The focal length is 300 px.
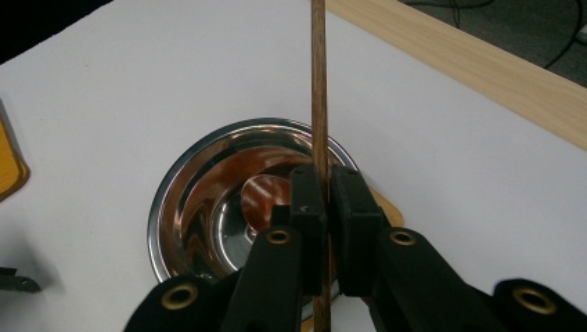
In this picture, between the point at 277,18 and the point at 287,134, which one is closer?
the point at 287,134

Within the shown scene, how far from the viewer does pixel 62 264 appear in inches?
9.09

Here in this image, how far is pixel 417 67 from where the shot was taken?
296 mm

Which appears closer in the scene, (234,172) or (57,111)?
(234,172)

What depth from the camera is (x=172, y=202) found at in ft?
0.655

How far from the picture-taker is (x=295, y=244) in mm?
69

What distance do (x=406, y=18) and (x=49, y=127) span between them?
1.350 ft

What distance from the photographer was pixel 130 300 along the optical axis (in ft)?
0.703

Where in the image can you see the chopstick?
(319, 89)

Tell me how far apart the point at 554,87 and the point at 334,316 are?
1.023 feet

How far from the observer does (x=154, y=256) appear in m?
0.178

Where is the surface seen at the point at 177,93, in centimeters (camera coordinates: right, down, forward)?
(-11.7, -7.4, 30.4)

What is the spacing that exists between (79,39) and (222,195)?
0.298m

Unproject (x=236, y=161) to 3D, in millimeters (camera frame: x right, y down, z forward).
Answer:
(-43, -4, 226)

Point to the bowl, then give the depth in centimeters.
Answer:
(208, 192), 22.1 centimeters

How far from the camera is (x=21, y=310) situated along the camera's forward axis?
0.717ft

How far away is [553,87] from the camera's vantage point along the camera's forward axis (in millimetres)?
300

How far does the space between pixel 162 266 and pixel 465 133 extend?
0.834ft

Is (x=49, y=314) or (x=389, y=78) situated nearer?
(x=49, y=314)
